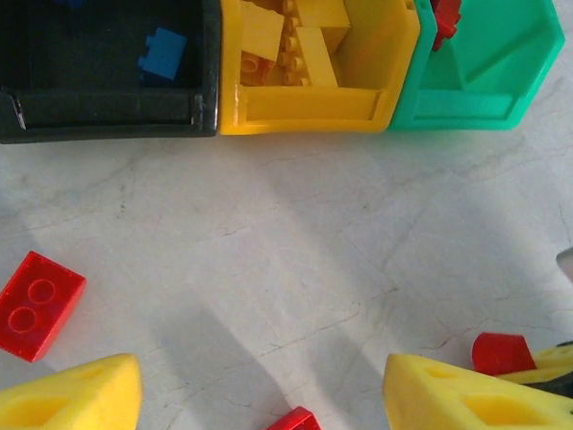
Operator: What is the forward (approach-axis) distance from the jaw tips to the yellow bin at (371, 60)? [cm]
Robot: 21.6 cm.
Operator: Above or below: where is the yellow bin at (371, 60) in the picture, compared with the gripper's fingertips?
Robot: Above.
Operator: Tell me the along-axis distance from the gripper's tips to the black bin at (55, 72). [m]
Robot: 0.193 m.
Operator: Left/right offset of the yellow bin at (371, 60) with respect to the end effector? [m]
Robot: 0.077 m right.
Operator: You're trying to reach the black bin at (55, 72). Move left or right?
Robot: Left.
